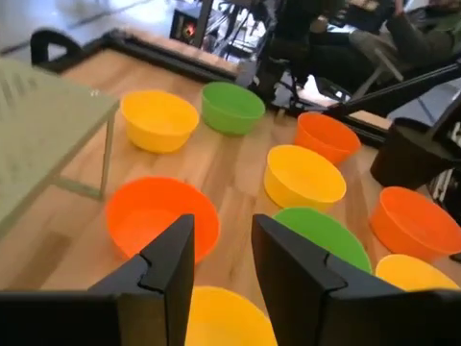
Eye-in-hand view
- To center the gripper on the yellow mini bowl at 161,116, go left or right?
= left
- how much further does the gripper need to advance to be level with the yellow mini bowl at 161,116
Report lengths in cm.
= 42.6
